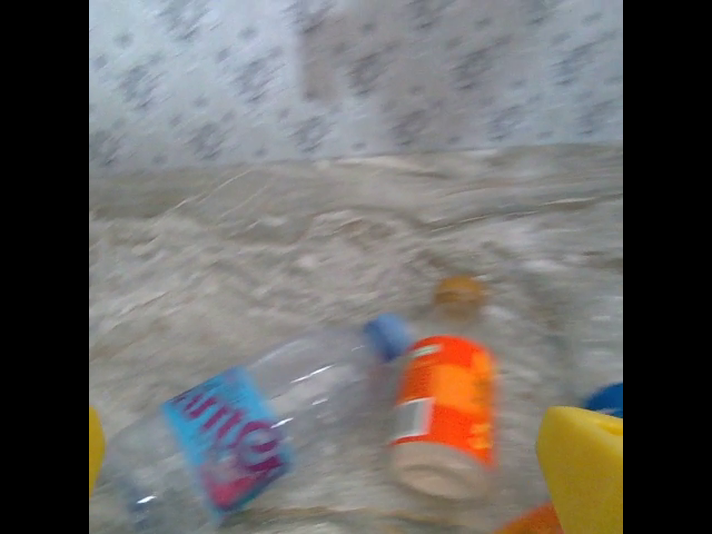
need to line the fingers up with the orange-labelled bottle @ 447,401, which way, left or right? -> right
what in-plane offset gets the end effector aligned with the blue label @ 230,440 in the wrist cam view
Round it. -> 0.04 m to the left and 0.10 m down
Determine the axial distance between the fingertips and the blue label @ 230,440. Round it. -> 0.09 m
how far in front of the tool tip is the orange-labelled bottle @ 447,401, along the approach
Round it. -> 0.12 m
